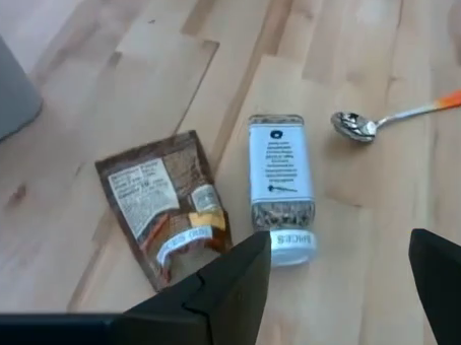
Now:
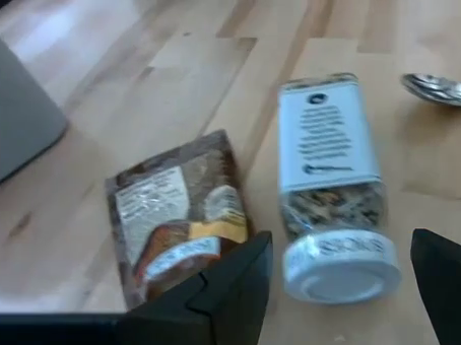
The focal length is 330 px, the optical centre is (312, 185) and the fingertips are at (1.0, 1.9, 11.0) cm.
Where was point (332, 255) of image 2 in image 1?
[284, 244]
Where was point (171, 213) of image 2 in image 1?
[162, 200]
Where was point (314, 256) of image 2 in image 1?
[273, 243]
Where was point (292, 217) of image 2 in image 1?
[259, 217]
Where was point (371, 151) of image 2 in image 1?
[309, 179]
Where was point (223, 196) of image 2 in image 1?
[207, 194]
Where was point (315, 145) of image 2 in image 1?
[275, 171]
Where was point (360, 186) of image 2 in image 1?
[301, 202]
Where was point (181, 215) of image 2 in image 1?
[173, 203]
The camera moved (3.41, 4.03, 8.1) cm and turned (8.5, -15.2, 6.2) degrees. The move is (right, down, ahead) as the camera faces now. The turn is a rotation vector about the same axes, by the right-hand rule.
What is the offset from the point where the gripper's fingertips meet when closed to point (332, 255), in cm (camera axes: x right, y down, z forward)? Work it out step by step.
Same point in image 1: (284, 244)
Lens distortion: small
Without the rotation = (284, 244) rotated by (-8.5, 15.2, -6.2) degrees = (383, 296)
Disparity in x = 383 - 332 = 51 px
Pixels from centre = 383 - 312 = 71 px
Depth = (focal length × move right - pixels from centre × move ahead) / disparity = (330 × 3.41 - 71 × 8.1) / 51 = (1125.3 - 575.1) / 51 = 550.2 / 51 = 10.8 cm
Right of the camera = (x - centre x) × depth / focal length = (332 - 312) × 10.8 / 330 = 0.7 cm
Down from the camera = (y - centre y) × depth / focal length = (255 - 185) × 10.8 / 330 = 2.3 cm
Offset = (right, down, depth) - fingertips = (0.7, 2.3, 10.8) - (1.0, 1.9, 11.0) = (-0.3, 0.4, -0.2) cm
Would closing now pinch that exact spot? yes
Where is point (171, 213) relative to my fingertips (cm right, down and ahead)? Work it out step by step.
Same point in image 1: (162, 200)
Lens distortion: small
Without the rotation = (162, 200) rotated by (-8.5, 15.2, -6.2) degrees = (261, 258)
Disparity in x = 261 - 171 = 90 px
Pixels from centre = 261 - 312 = -51 px
Depth = (focal length × move right - pixels from centre × move ahead) / disparity = (330 × 3.41 - (-51) × 8.1) / 90 = (1125.3 - (-413.1)) / 90 = 1538.4 / 90 = 17.1 cm
Right of the camera = (x - centre x) × depth / focal length = (171 - 312) × 17.1 / 330 = -7.3 cm
Down from the camera = (y - centre y) × depth / focal length = (213 - 185) × 17.1 / 330 = 1.5 cm
Offset = (right, down, depth) - fingertips = (-7.3, 1.5, 17.1) - (1.0, 1.9, 11.0) = (-8.3, -0.4, 6.1) cm
Would closing now pinch that exact spot? no
